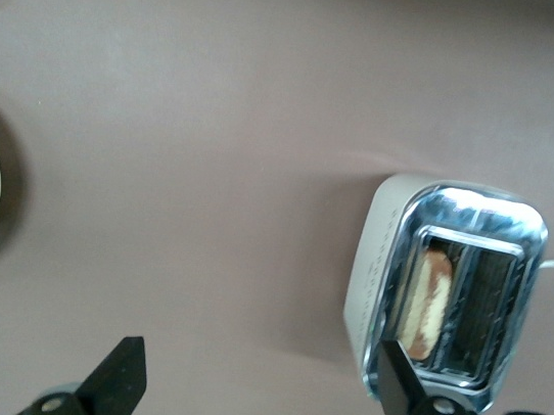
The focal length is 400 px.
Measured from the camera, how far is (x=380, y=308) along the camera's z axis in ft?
1.331

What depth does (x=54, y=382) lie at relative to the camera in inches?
24.51

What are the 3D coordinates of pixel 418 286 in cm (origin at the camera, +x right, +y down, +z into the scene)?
(14.2, 8.0, 39.2)

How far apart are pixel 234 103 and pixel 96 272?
321 millimetres

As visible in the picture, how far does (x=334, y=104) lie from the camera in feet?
1.793

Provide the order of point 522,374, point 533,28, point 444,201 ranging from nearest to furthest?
point 444,201, point 533,28, point 522,374

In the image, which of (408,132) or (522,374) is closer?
(408,132)

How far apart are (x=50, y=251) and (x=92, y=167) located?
0.144m

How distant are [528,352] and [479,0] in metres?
0.516

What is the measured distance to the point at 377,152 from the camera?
0.553 metres

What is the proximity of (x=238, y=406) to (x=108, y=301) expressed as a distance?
25.6cm

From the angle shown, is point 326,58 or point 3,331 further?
point 3,331

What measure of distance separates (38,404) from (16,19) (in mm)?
615

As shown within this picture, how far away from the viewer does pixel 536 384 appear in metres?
0.589

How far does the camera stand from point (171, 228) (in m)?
0.581

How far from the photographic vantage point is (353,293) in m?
0.525

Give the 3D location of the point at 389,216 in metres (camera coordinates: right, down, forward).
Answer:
(0.125, 0.010, 0.433)

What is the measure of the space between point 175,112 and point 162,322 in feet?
1.018

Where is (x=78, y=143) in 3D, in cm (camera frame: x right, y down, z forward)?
(-28.2, -9.1, 57.0)

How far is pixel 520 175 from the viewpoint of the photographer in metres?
0.548

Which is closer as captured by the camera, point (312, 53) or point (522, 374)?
point (312, 53)

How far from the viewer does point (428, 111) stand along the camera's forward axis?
21.35 inches

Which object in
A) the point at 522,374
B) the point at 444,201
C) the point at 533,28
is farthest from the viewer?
the point at 522,374
